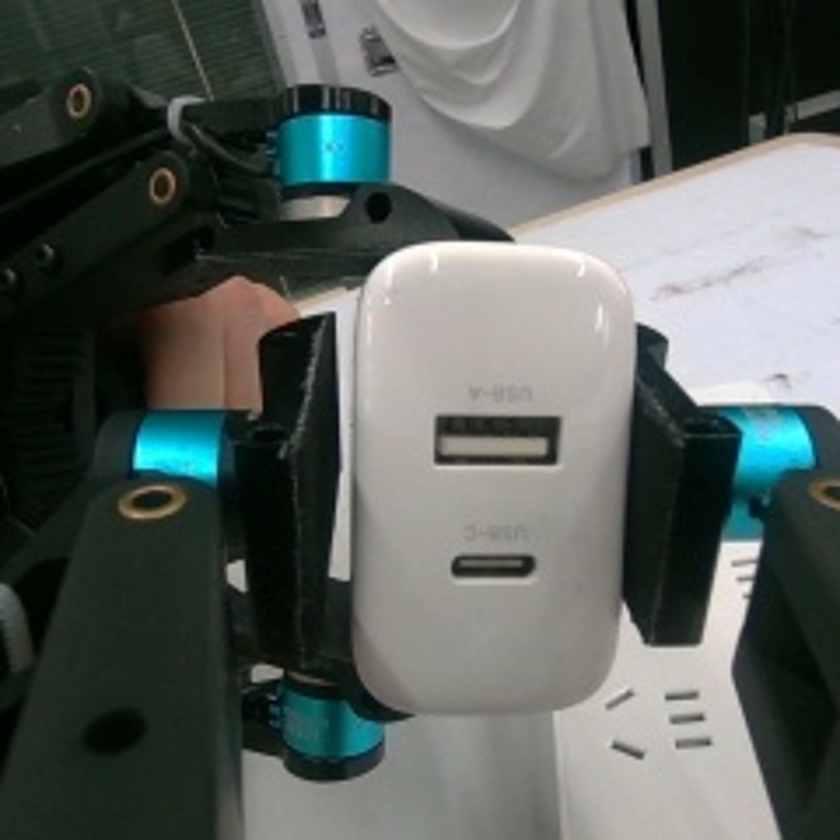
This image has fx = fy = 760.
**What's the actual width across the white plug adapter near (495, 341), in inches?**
Probably around 1.2 inches.

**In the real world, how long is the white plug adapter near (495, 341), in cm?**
It's 5.4 centimeters long.

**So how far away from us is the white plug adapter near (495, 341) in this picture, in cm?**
Somewhere near 8.5 centimeters.

